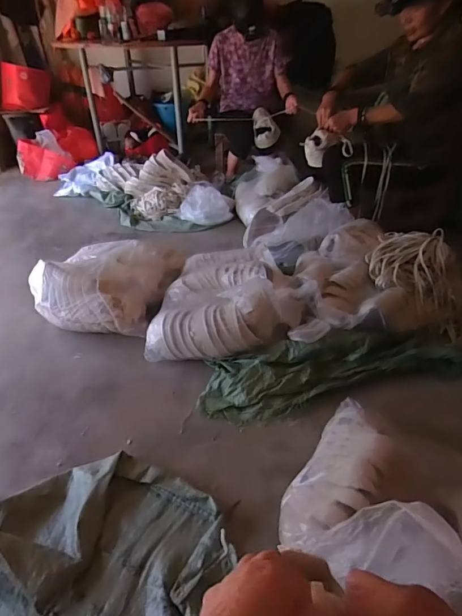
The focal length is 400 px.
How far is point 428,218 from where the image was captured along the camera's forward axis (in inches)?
66.61

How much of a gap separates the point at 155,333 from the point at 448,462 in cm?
81.2

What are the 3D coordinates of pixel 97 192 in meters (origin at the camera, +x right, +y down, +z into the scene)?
(-0.839, -0.725, 2.516)

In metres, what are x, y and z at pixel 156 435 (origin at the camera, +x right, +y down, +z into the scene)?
(-0.194, 0.333, 1.048)

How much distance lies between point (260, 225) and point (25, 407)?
1.212 m

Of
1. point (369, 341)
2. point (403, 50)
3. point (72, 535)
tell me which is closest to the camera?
point (72, 535)

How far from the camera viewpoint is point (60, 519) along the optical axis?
0.855 meters

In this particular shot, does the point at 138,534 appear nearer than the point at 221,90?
Yes

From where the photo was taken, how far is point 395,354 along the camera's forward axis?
1.223 meters

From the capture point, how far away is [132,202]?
229.7 cm

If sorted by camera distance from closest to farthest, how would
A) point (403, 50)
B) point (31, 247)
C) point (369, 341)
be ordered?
point (369, 341)
point (403, 50)
point (31, 247)

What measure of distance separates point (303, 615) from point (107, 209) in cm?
225.6

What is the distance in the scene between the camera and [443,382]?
48.41 inches

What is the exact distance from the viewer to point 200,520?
847 millimetres

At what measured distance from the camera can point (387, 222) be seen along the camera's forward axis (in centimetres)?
185.6

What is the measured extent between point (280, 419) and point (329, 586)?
705mm

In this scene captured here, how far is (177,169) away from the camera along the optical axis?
7.655ft

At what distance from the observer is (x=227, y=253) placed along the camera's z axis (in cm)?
148.3

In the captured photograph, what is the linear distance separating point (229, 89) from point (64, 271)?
169.6cm

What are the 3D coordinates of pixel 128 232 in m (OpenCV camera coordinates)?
(-0.535, -0.393, 2.105)

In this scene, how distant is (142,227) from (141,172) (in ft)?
1.382

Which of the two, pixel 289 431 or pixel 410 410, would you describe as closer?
pixel 289 431
